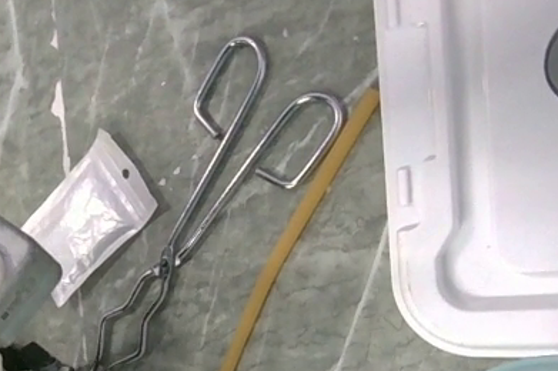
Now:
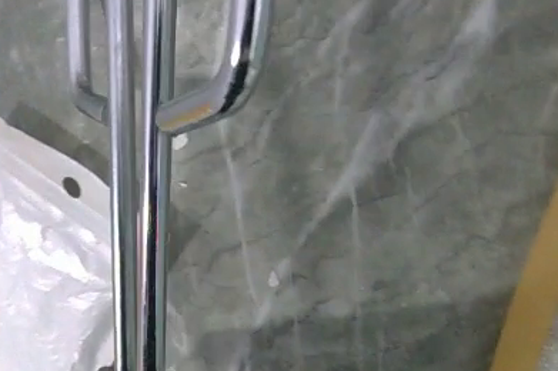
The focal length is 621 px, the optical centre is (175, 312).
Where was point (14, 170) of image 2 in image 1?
[103, 158]
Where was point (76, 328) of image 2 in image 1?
[99, 235]
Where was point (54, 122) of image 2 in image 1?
[129, 145]
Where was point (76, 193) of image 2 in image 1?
[126, 177]
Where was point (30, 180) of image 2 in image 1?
[108, 164]
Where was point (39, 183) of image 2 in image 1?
[111, 167]
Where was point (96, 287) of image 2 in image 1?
[116, 220]
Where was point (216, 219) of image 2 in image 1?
[177, 206]
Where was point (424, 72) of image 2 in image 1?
[261, 178]
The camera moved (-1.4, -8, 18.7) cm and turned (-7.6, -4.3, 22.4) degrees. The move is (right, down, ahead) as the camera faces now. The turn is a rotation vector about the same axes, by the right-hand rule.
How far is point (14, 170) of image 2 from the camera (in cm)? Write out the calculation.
In image 1: (103, 158)
Lens distortion: small
Corrected for the turn = (103, 158) rotated by (7.6, 4.3, -22.4) degrees = (76, 103)
Parallax in y = 103 - 170 = -67 px
Pixels from centre = 103 - 312 = -209 px
Depth = (focal length * move down - pixels from centre * move ahead) / parallax = (621 * (-8) - (-209) * 18.7) / (-67) = (-4968 - (-3908.3)) / (-67) = -1059.7 / (-67) = 15.8 cm
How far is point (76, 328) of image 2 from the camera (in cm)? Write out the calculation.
In image 1: (99, 235)
Lens distortion: small
Corrected for the turn = (99, 235) rotated by (7.6, 4.3, -22.4) degrees = (104, 179)
Parallax in y = 179 - 328 = -149 px
Pixels from centre = 179 - 312 = -133 px
Depth = (focal length * move down - pixels from centre * move ahead) / parallax = (621 * (-8) - (-133) * 18.7) / (-149) = (-4968 - (-2487.1)) / (-149) = -2480.9 / (-149) = 16.7 cm
